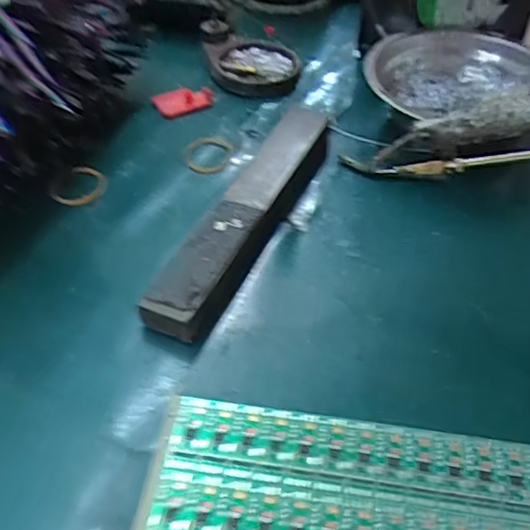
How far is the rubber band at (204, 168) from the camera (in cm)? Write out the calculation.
Edges: (185, 152), (233, 152)
Actual size ≈ 3.2 cm
Size in pixels = 233 - 185 = 48 px
Focal length ≈ 570 px
Depth = focal length × actual size / size in pixels = 570 × 3.2 / 48 = 38.0 cm
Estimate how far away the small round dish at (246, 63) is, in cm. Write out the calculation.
Edges: (203, 50), (302, 67)
Actual size ≈ 8.1 cm
Size in pixels = √((302 - 203)² + (67 - 50)²) = 100 px
Depth = focal length × actual size / size in pixels = 570 × 8.1 / 100 = 46.2 cm
